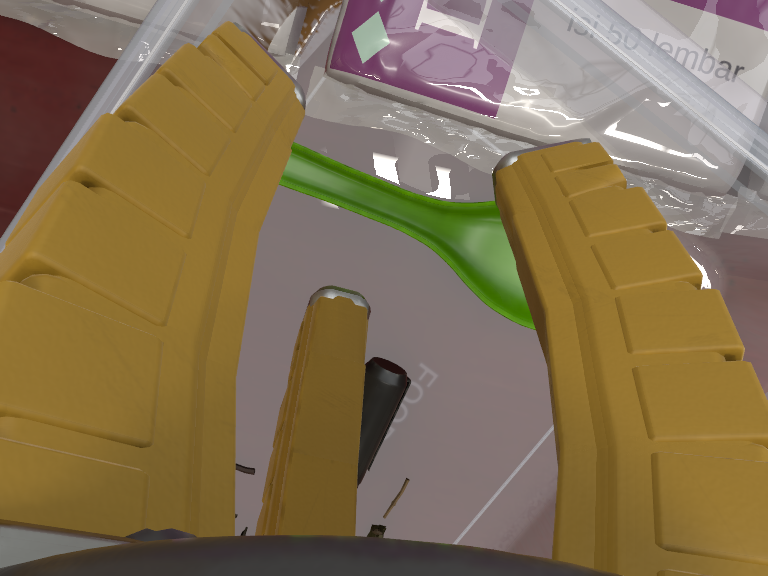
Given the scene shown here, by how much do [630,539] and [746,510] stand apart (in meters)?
0.012

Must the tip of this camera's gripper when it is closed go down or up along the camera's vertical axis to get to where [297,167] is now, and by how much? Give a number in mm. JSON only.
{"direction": "up", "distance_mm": 24}

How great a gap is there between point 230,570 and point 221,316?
0.041 m

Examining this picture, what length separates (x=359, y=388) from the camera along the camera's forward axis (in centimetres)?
13.3

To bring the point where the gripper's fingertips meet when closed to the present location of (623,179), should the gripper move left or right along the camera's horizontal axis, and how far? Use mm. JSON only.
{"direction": "right", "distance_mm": 45}

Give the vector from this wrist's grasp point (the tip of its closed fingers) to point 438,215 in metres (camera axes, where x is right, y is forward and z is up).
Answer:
(0.022, 0.089, 0.010)

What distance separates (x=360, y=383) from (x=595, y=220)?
0.061 metres

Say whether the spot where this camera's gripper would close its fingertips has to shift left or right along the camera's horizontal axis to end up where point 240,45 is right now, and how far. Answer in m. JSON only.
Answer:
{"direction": "left", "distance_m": 0.023}

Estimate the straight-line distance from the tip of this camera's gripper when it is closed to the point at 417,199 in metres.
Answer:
0.082

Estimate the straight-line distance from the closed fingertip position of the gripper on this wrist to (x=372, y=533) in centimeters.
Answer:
16.4

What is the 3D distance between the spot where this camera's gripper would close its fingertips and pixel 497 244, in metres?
0.107

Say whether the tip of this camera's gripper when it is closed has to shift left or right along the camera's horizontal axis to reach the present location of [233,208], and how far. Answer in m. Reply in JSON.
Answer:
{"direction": "left", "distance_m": 0.018}

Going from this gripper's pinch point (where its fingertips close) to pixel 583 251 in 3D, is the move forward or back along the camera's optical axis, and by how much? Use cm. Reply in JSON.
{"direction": "back", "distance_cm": 3.7}

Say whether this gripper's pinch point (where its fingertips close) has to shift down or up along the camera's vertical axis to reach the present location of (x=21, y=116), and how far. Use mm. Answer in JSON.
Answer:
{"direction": "up", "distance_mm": 50}

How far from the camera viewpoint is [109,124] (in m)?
0.069

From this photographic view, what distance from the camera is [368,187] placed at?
21.3 cm

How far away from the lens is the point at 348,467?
0.389ft

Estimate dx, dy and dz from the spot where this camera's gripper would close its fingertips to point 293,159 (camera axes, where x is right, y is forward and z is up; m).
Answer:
(-0.029, 0.070, 0.027)

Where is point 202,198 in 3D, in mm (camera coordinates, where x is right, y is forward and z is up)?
(-22, 76, 11)

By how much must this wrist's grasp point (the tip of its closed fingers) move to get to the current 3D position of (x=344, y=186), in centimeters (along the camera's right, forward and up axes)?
(-1.2, 7.6, 1.8)
